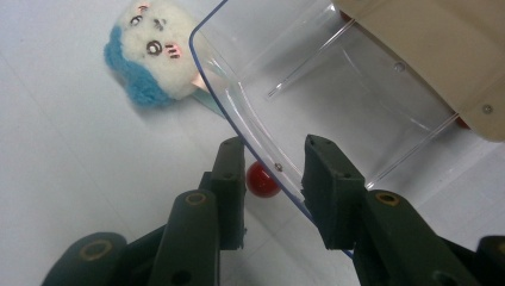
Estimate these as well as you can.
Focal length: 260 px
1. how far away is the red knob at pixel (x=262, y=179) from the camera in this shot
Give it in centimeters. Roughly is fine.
The red knob at pixel (x=262, y=179) sits about 9 centimeters away.
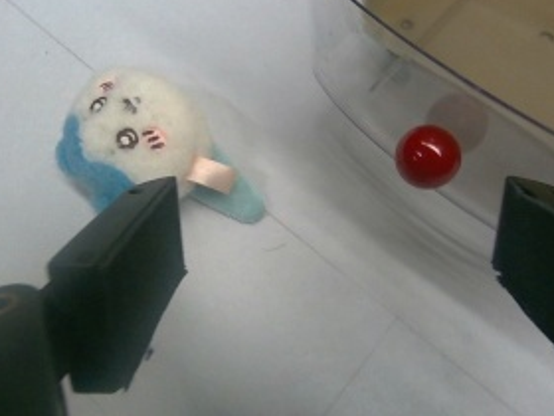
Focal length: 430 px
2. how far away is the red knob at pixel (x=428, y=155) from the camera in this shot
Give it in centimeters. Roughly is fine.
The red knob at pixel (x=428, y=155) sits about 12 centimeters away.
